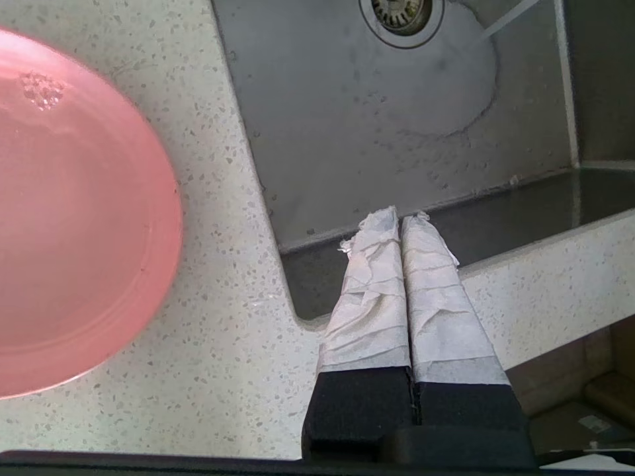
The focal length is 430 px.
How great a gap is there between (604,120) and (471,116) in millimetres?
177

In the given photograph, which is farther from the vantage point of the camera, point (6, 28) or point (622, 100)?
point (622, 100)

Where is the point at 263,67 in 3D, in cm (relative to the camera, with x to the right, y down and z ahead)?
(-6.1, -19.6, 50.9)

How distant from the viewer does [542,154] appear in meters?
0.60

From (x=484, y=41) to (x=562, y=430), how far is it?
118.7 centimetres

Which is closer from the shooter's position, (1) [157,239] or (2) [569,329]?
(1) [157,239]

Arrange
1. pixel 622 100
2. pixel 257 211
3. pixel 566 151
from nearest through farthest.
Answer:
pixel 257 211 → pixel 622 100 → pixel 566 151

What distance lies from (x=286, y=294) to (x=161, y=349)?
9.0 cm

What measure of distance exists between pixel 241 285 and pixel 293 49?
0.33m

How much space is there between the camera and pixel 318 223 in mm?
542

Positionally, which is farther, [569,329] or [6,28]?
[569,329]

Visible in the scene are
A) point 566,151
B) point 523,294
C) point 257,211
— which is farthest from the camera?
point 566,151

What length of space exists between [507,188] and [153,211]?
1.580ft

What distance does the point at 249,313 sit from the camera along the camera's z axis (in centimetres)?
30.8

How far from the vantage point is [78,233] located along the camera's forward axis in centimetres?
27.1

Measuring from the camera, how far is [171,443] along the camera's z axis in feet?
1.00

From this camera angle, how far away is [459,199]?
0.58 meters

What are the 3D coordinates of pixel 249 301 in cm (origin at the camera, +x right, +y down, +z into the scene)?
(-4.7, 4.4, 30.7)

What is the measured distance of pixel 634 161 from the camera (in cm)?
52.7

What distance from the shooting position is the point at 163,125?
0.28m

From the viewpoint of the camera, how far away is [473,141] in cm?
57.9

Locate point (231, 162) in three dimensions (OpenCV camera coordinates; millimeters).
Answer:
(-56, -50, 295)

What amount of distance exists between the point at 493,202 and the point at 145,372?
43.4 cm
